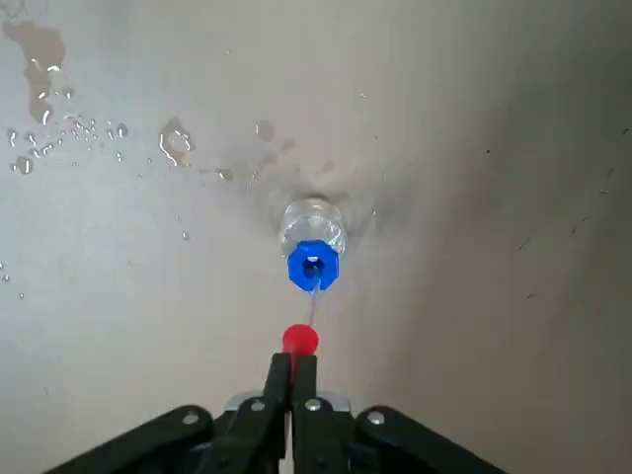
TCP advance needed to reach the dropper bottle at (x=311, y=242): 11.2 centimeters
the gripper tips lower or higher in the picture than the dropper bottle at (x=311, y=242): lower
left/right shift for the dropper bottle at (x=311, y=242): 0.4 centimeters right
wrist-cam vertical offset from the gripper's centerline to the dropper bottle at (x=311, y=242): 3.9 centimeters up
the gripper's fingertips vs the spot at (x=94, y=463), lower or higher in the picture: higher
